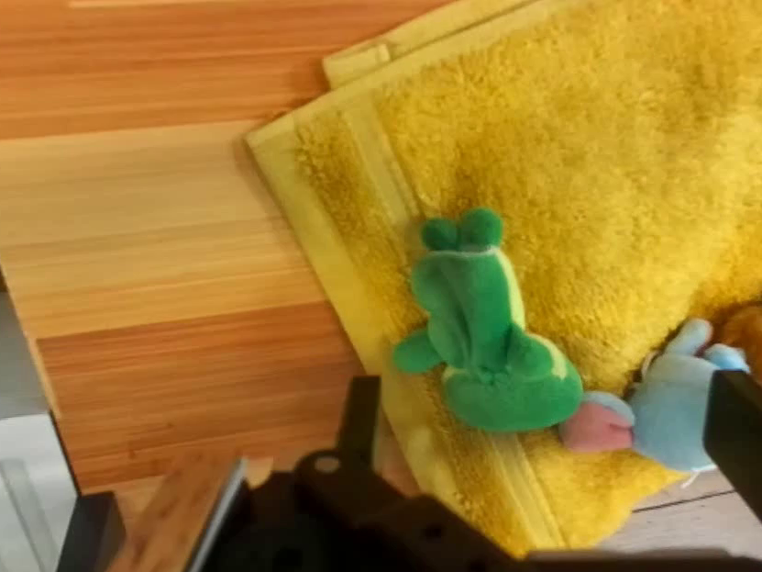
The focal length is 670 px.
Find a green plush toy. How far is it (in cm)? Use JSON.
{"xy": [512, 379], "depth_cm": 19.8}
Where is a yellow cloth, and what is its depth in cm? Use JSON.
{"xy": [630, 120], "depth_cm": 20.4}
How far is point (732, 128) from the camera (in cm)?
21.1
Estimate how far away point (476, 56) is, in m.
0.189
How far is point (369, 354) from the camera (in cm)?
22.8
